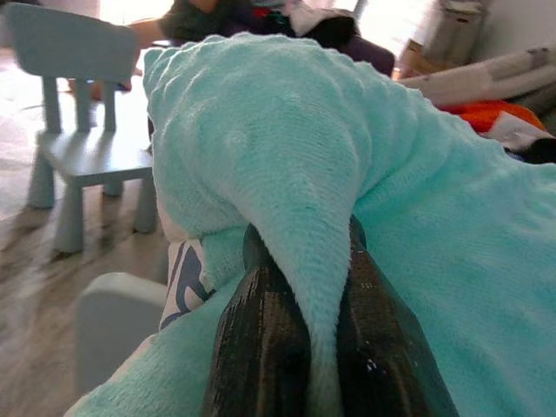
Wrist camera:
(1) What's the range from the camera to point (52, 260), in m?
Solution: Its depth is about 1.099 m.
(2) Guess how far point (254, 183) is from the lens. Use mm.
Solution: Somewhere near 77 mm.
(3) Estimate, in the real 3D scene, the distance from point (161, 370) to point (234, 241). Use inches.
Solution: Roughly 1.6 in.
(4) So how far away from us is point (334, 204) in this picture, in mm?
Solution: Maybe 72 mm.
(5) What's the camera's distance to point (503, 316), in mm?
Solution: The depth is 100 mm.
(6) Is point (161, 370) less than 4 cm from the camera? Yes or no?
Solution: no
